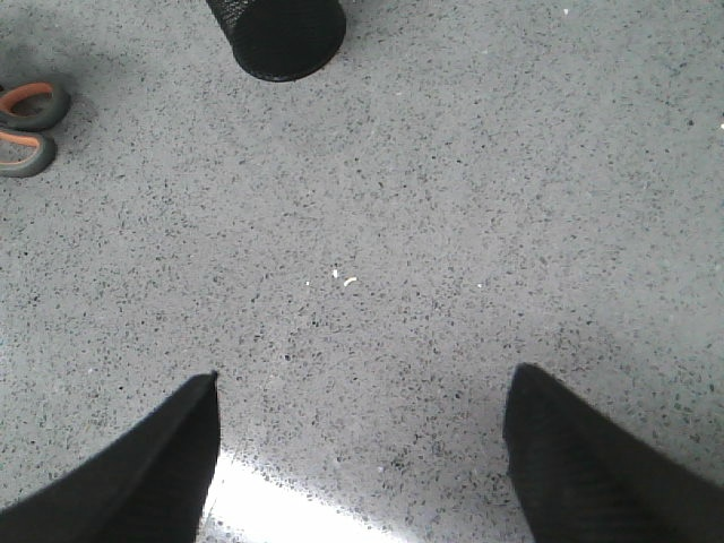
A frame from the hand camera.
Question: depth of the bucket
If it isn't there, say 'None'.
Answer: 36.9 cm.

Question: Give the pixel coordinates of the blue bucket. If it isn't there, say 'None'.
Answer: None

